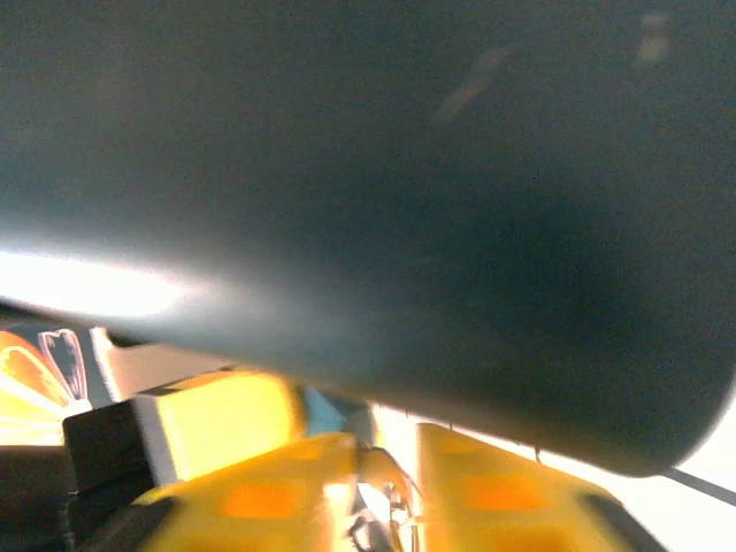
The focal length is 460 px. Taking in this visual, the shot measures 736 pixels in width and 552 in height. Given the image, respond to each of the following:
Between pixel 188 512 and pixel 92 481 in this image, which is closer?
pixel 188 512

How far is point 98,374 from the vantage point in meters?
0.69

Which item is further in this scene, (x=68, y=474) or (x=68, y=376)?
(x=68, y=376)

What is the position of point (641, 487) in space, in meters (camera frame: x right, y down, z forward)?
(0.085, 0.064, 0.140)

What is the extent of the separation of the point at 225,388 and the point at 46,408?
736mm

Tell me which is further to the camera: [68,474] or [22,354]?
[22,354]

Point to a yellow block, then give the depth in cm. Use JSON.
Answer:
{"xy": [220, 420], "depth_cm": 10.6}

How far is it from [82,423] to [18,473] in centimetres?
8.0

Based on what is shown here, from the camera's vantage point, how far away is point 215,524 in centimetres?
5.8

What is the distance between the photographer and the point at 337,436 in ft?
0.27

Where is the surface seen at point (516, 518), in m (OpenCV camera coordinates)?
(0.019, 0.030, 0.058)

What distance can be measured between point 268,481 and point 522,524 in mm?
37

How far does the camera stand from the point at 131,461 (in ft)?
0.48

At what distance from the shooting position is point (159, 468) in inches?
5.01

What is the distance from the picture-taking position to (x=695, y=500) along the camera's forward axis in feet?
0.40

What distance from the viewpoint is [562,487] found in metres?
0.06

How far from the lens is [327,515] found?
60 mm
